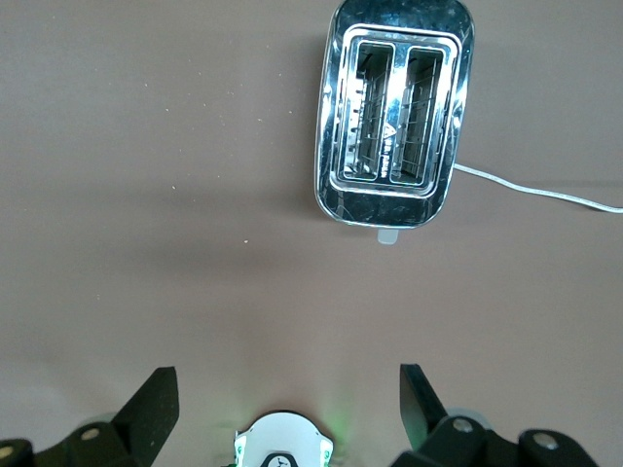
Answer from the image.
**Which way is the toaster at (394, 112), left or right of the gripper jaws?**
right

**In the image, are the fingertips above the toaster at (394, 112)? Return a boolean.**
false

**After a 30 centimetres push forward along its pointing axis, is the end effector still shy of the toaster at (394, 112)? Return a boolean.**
false

